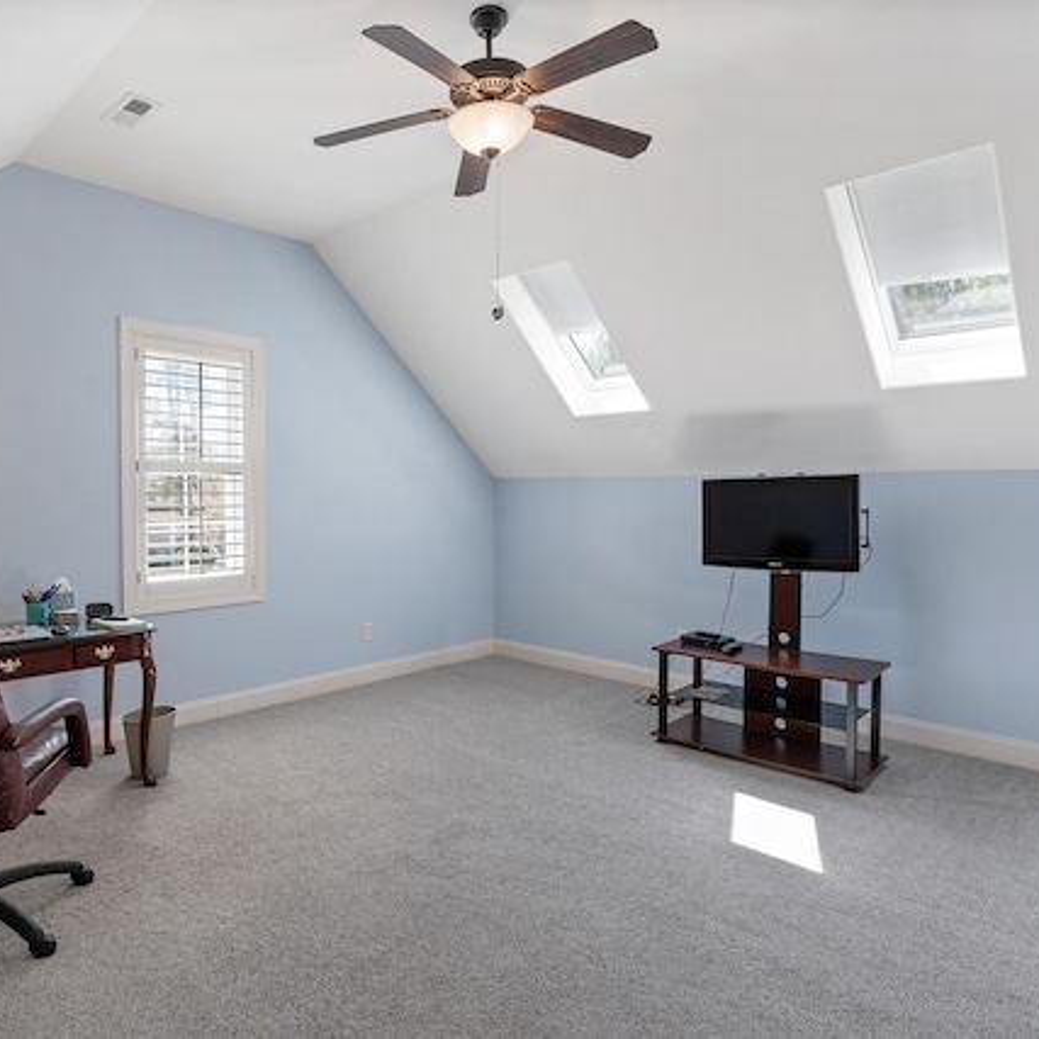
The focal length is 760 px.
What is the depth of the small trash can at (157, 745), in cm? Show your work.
Endpoints: (154, 705), (154, 780)
Actual size ≈ 34.3 cm
Apparent size = 780 - 705 = 75 px
Distance = focal length × actual size / apparent size = 760 × 34.3 / 75 = 347.6 cm
